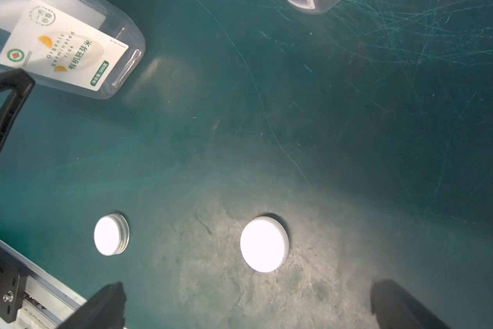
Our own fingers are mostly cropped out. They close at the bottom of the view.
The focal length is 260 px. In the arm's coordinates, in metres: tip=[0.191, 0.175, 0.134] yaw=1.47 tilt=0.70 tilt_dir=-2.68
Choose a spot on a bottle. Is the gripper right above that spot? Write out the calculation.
Bottle: at (10, 14)
Spot straight below the gripper: (310, 236)
Offset right in the picture ≈ -0.193 m
Offset up in the picture ≈ 0.153 m
Picture right, in the arm's axes = (cos(yaw), sin(yaw)) = (cos(1.47), sin(1.47)) = (0.101, 0.995)
Picture up, in the arm's axes = (-sin(yaw), cos(yaw)) = (-0.995, 0.101)
Move = offset right * picture right + offset up * picture up = -0.193 * (0.101, 0.995) + 0.153 * (-0.995, 0.101) = (-0.172, -0.177) m
Goal = tip + move = (0.191, 0.175) + (-0.172, -0.177) = (0.019, -0.002) m
Length of the move = sqrt((-0.172)^2 + (-0.177)^2) = 0.247 m
Lined up (within 0.02 m)? 0.247 >= 0.02, so no
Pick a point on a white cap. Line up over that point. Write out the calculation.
White cap: at (263, 236)
Spot straight below the gripper: (310, 236)
Offset right in the picture ≈ -0.034 m
Offset up in the picture ≈ 0.000 m
Picture right, in the arm's axes = (cos(yaw), sin(yaw)) = (cos(1.47), sin(1.47)) = (0.101, 0.995)
Picture up, in the arm's axes = (-sin(yaw), cos(yaw)) = (-0.995, 0.101)
Move = offset right * picture right + offset up * picture up = -0.034 * (0.101, 0.995) + 0.000 * (-0.995, 0.101) = (-0.003, -0.034) m
Goal = tip + move = (0.191, 0.175) + (-0.003, -0.034) = (0.188, 0.141) m
Length of the move = sqrt((-0.003)^2 + (-0.034)^2) = 0.034 m
Already lined up (within 0.02 m)? 0.034 >= 0.02, so no
